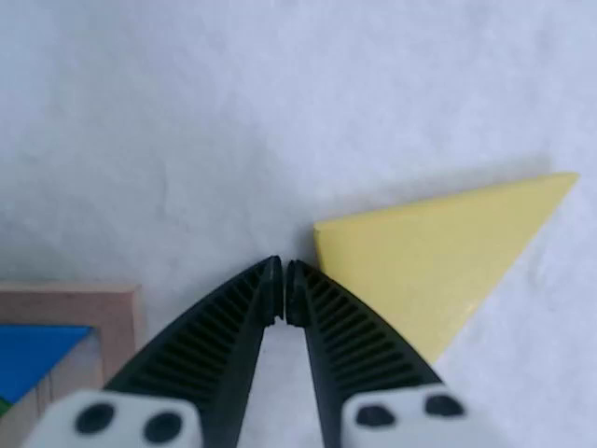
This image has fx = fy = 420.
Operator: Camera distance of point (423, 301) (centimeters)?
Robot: 15.7 cm
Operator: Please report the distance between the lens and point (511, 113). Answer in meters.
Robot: 0.151 m
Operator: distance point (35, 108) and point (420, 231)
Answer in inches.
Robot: 5.6 in
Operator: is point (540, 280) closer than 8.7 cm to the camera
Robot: No
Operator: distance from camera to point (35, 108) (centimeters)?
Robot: 14.7 cm
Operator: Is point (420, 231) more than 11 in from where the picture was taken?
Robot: No
